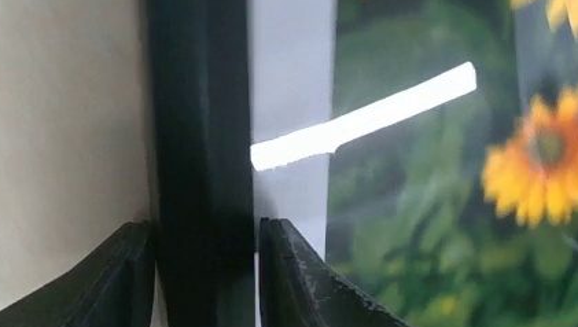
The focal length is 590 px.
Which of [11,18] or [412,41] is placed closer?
[11,18]

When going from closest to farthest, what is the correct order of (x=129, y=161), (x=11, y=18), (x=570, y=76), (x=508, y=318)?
(x=11, y=18)
(x=129, y=161)
(x=570, y=76)
(x=508, y=318)

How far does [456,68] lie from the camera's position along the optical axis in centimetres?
15.4

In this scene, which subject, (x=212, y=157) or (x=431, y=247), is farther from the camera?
(x=431, y=247)

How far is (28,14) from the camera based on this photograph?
12.0 centimetres

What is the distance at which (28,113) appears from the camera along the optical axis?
0.128 m

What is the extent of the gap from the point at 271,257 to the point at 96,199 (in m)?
0.045

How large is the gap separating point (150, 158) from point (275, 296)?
0.139 feet

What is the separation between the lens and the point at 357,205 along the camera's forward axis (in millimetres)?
161

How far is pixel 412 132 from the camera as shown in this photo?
0.515 feet

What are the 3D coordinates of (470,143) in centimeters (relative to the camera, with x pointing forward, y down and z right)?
(16.5, -0.6, 4.9)

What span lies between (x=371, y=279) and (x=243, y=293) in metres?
0.039

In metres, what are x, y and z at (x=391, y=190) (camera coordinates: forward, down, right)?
(0.162, 0.007, 0.027)

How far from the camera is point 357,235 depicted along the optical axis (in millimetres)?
165

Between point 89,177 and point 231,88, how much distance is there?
0.133ft

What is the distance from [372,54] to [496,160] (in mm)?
52

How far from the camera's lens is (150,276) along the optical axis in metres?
0.133

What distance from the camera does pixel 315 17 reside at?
136 mm

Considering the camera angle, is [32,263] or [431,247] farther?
[431,247]

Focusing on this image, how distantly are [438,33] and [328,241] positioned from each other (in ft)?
0.201

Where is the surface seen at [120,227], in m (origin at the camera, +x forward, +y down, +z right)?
(0.135, 0.015, -0.039)

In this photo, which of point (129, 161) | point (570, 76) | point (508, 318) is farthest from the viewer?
point (508, 318)

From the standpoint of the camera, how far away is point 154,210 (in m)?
0.141
